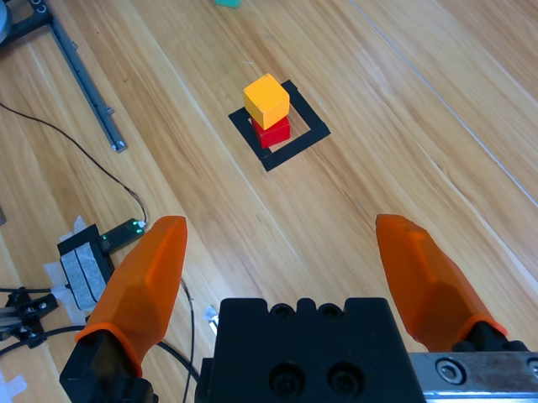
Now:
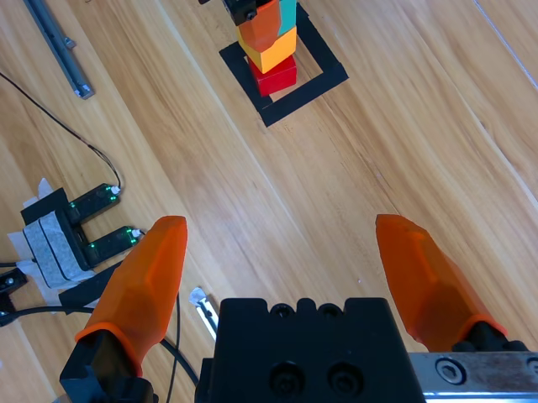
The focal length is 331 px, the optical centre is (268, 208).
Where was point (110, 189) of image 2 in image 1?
[137, 223]
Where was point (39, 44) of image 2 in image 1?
[85, 111]
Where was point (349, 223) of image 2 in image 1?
[338, 248]
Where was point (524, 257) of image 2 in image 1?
[485, 271]
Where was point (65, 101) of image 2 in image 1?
[102, 154]
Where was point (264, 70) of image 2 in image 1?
[265, 127]
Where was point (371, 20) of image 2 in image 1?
[346, 91]
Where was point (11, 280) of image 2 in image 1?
[44, 305]
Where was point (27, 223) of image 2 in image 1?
[62, 254]
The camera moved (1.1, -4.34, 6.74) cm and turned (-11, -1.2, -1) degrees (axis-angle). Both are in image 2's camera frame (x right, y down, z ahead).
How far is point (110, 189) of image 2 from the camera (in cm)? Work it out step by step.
Match in image 1: (137, 223)
Lens distortion: small
Without the rotation = (137, 223) rotated by (11, 1.2, 1) degrees = (144, 157)
Shift in x = 144 - 110 = 34 px
Pixels from centre = 144 - 268 = -124 px
Depth = (focal length × move right - pixels from centre × move ahead) / shift = (331 × 1.1 - (-124) × 6.74) / 34 = (364.1 - (-835.76)) / 34 = 1199.86 / 34 = 35.3 cm
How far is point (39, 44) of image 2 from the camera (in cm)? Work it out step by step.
Match in image 1: (85, 111)
Lens distortion: small
Without the rotation = (85, 111) rotated by (11, 1.2, 1) degrees = (82, 35)
Shift in x = 82 - 39 = 43 px
Pixels from centre = 82 - 268 = -186 px
Depth = (focal length × move right - pixels from centre × move ahead) / shift = (331 × 1.1 - (-186) × 6.74) / 43 = (364.1 - (-1253.64)) / 43 = 1617.74 / 43 = 37.6 cm
